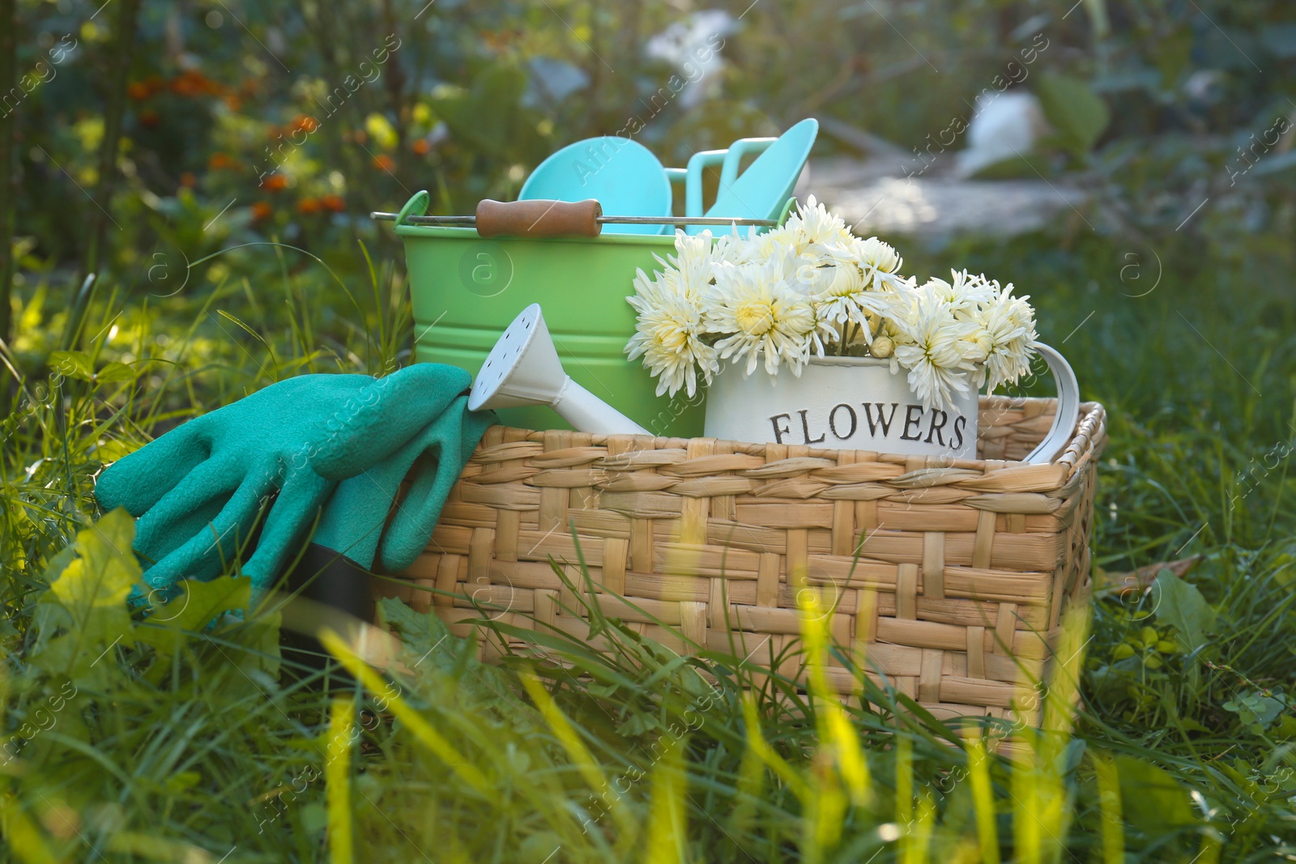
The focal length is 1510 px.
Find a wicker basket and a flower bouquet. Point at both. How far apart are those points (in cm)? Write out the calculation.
Wicker basket: at (775, 531), depth ≈ 81.1 cm
Flower bouquet: at (829, 329), depth ≈ 83.0 cm
Offset across the image ≈ 11.4 cm
Depth offset = 83.0 - 81.1 = 1.9 cm
Distance = √(offset across the image² + depth offset²) = √(11.4² + 1.9²) = 11.6 cm
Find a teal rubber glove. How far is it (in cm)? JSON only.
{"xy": [266, 466], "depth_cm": 80.8}
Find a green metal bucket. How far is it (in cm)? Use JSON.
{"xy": [568, 300], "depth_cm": 88.4}
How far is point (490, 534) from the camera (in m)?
0.857
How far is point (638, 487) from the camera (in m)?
0.823
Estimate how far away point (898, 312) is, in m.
0.833
